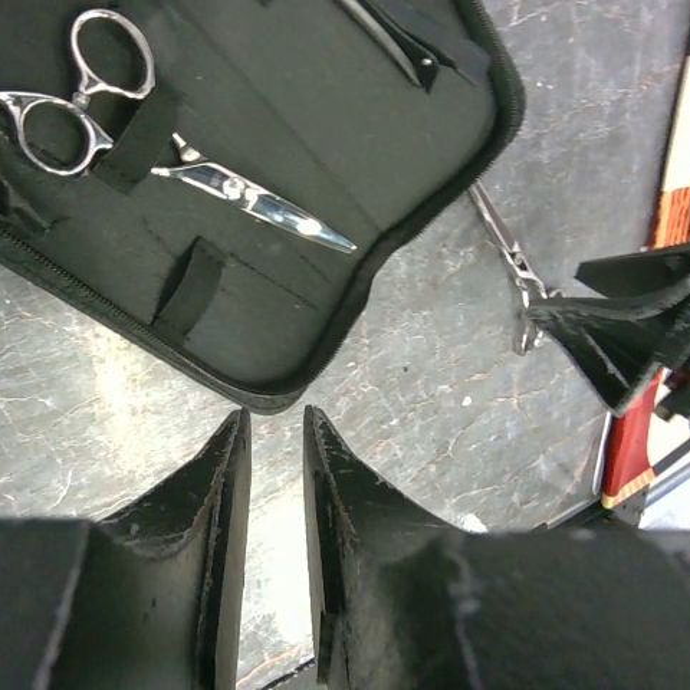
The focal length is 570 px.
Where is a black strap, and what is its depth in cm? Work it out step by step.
Position in the image: (190, 301)
Edges: (164, 338), (216, 247)
Apparent size = √((216 − 164)² + (338 − 247)²) = 105 px
Physical size ≈ 4.3 cm
Distance from the camera = focal length × physical size ÷ apparent size = 570 × 4.3 ÷ 105 = 23.3 cm
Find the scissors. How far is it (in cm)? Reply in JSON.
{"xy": [203, 173], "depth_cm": 22.1}
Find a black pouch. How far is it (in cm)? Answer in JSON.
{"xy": [365, 108], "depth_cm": 25.4}
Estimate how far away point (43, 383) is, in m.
0.211
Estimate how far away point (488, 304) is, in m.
0.351
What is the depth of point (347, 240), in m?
0.269
